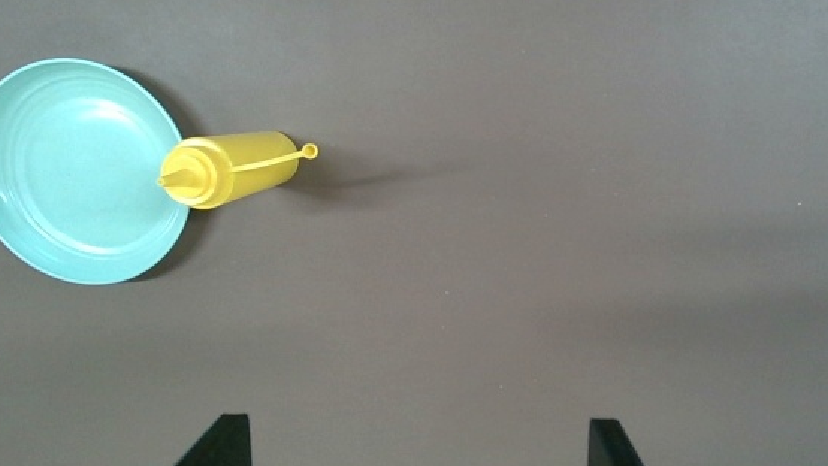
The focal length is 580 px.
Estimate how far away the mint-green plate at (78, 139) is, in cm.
51.5
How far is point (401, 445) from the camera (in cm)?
56.5
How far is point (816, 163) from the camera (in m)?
0.50
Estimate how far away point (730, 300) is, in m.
0.52
